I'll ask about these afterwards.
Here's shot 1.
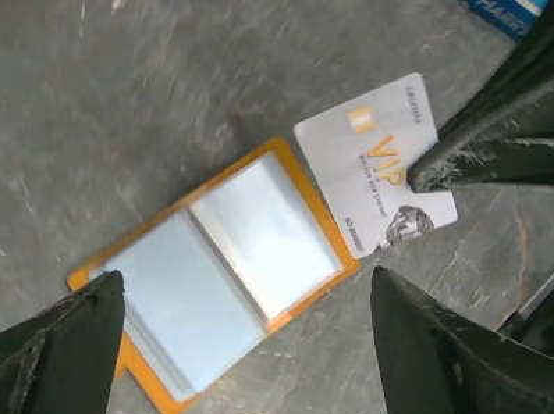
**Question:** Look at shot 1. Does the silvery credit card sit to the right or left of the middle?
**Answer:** right

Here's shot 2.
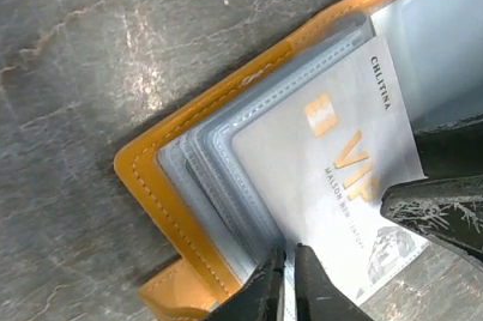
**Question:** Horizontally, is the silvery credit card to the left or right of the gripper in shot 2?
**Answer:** right

